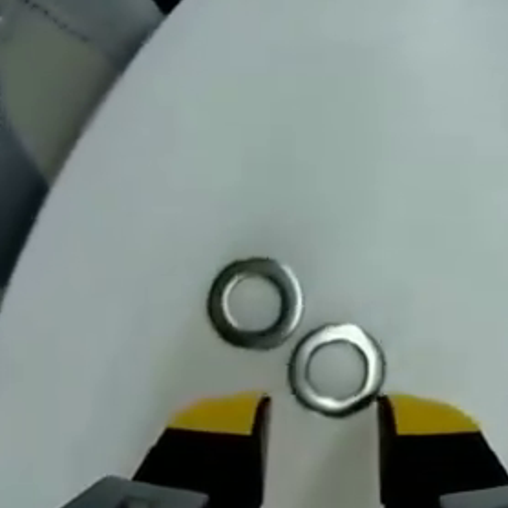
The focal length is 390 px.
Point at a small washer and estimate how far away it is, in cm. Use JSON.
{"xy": [256, 338], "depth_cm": 13.5}
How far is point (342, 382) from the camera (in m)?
0.132
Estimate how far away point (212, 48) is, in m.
0.188
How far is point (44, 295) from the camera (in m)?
0.137
